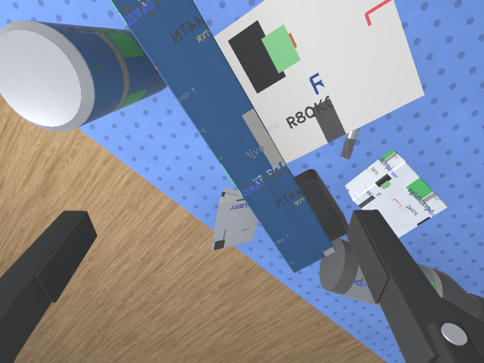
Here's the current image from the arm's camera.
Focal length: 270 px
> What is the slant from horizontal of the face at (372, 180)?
~89 deg.
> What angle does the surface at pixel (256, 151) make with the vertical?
~79 deg.
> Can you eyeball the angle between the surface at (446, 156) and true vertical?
~90 deg.
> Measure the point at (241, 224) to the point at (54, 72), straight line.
~22.3 centimeters.
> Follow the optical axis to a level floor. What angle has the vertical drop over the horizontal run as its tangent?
~63 deg.
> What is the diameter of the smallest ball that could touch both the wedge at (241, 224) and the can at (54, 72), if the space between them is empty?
~11.7 centimeters.
